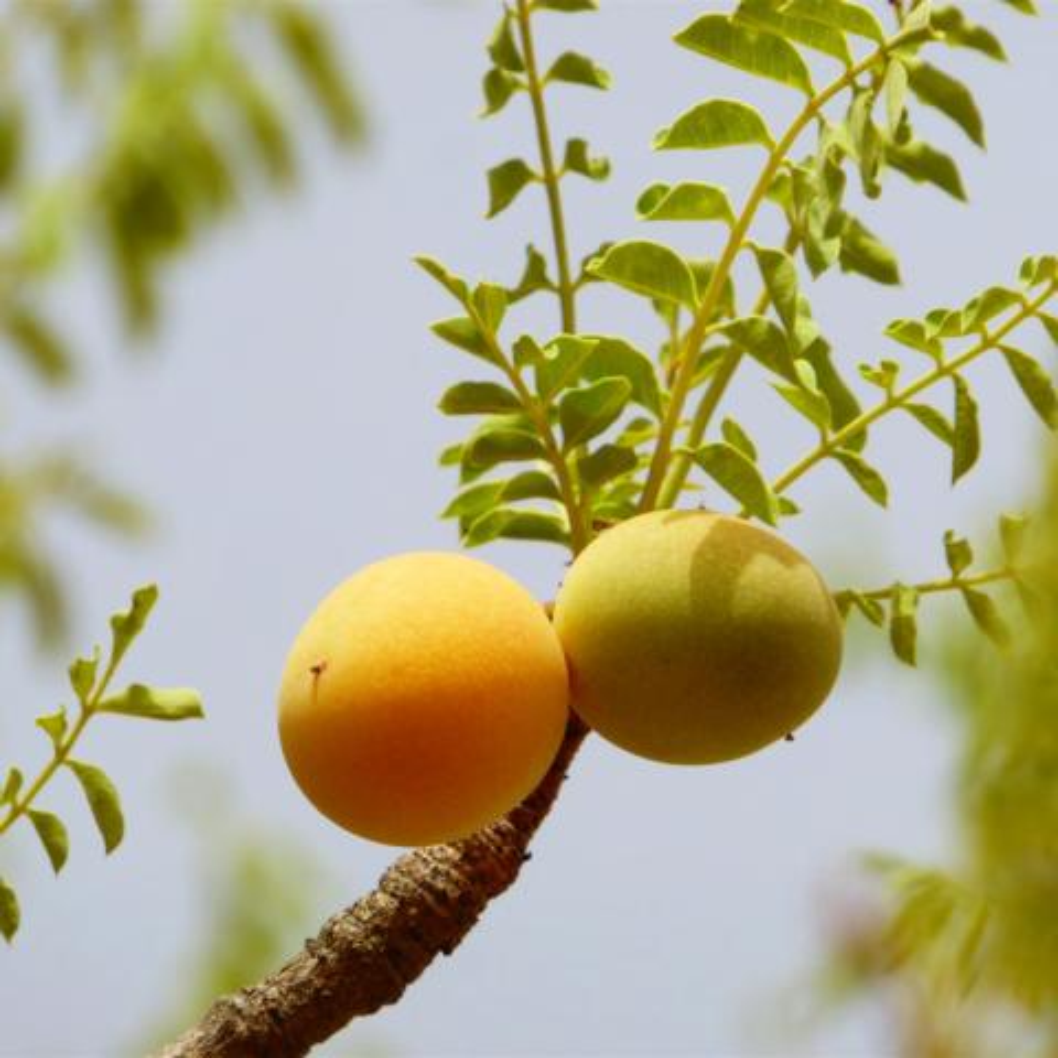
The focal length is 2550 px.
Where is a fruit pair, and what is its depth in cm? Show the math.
Location: (505, 675)
Opposite edges: (281, 732), (832, 605)
Size in pixels = sqrt((832 - 281)^2 + (732 - 605)^2) = 565 px
Physical size ≈ 7.0 cm
Depth = focal length * physical size / size in pixels = 2550 * 7.0 / 565 = 31.6 cm
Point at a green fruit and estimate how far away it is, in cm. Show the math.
Location: (695, 635)
Opposite edges: (554, 616), (840, 657)
Size in pixels = sqrt((840 - 554)^2 + (657 - 616)^2) = 289 px
Physical size ≈ 3.6 cm
Depth = focal length * physical size / size in pixels = 2550 * 3.6 / 289 = 31.8 cm
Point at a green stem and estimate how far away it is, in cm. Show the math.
Location: (724, 274)
Opposite edges: (640, 508), (895, 36)
Size in pixels = sqrt((895 - 640)^2 + (508 - 36)^2) = 536 px
Physical size ≈ 6.9 cm
Depth = focal length * physical size / size in pixels = 2550 * 6.9 / 536 = 32.8 cm
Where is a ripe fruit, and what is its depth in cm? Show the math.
Location: (422, 699)
Opposite edges: (325, 814), (521, 587)
Size in pixels = sqrt((521 - 325)^2 + (814 - 587)^2) = 300 px
Physical size ≈ 3.7 cm
Depth = focal length * physical size / size in pixels = 2550 * 3.7 / 300 = 31.4 cm
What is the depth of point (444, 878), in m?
0.336
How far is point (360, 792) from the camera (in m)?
0.313
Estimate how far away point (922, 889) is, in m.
0.357
